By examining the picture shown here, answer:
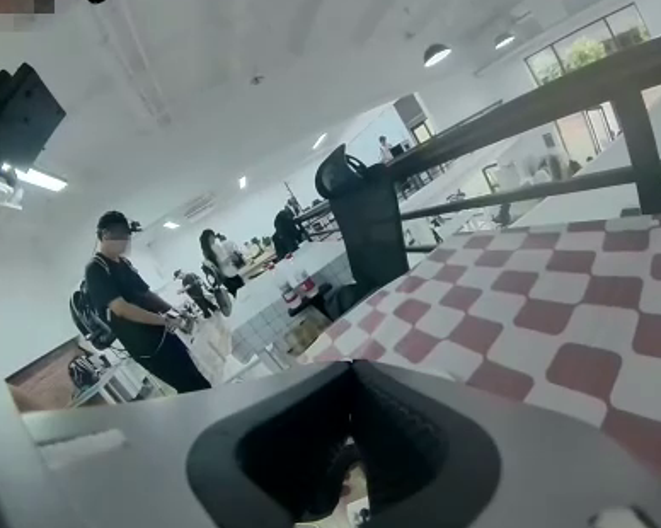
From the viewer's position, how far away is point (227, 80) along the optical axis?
343.9 centimetres

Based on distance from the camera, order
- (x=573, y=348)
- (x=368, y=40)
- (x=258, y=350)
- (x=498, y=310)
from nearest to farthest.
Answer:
(x=573, y=348) < (x=498, y=310) < (x=258, y=350) < (x=368, y=40)

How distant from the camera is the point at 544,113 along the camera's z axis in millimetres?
403

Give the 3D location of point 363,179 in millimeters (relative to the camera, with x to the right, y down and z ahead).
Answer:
(124, -321, 944)

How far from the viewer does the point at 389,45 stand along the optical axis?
3.839 m

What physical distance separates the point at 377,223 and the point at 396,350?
0.593 m

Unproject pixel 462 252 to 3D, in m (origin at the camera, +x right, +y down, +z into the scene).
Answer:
(0.363, -0.027, 0.657)

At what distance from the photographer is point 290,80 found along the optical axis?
12.480 ft

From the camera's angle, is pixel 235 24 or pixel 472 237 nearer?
pixel 472 237

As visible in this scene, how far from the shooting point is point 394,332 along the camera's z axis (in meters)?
0.545

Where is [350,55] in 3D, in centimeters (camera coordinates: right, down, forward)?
(28.7, -372.6, 378.4)

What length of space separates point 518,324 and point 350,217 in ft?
2.922

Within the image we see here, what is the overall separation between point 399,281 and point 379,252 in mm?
322

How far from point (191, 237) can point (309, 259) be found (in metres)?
4.719

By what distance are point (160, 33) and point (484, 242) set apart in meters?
3.809

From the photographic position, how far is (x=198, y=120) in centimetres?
369.9

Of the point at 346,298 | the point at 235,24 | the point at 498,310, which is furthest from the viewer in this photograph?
the point at 235,24

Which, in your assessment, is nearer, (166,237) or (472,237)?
(472,237)

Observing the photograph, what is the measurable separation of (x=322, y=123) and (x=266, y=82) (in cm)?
136.2

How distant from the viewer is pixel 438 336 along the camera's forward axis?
1.479 feet

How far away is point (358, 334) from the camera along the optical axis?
62.6 centimetres

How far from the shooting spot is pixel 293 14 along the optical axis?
2.739 m

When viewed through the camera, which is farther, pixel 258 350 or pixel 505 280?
pixel 258 350
